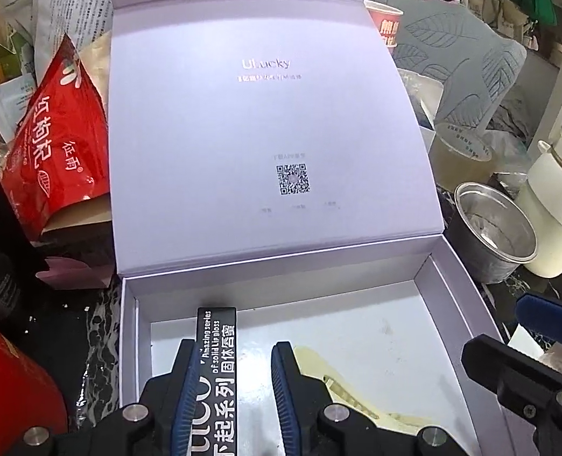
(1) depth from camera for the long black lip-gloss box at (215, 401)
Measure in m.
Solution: 0.161m from the camera.
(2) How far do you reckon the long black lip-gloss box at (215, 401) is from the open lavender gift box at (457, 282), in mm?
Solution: 176mm
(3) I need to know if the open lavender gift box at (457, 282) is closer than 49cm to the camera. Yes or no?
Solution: Yes
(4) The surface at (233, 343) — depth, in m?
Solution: Depth: 0.187m.
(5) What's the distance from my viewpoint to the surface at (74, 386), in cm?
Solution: Roughly 17.2cm.
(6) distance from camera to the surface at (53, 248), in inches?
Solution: Around 7.6in.
